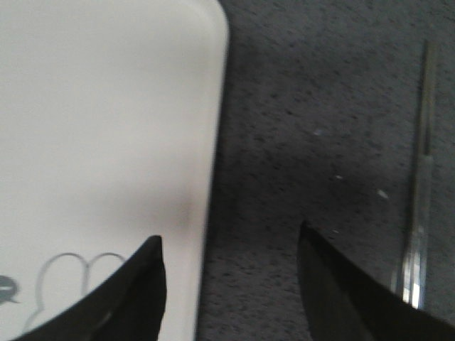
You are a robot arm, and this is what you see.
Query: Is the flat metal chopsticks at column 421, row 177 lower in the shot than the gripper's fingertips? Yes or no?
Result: No.
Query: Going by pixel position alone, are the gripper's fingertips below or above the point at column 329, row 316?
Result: Above.
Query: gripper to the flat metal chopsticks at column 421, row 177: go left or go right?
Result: right
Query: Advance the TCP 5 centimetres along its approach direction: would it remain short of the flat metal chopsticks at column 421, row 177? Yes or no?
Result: Yes.
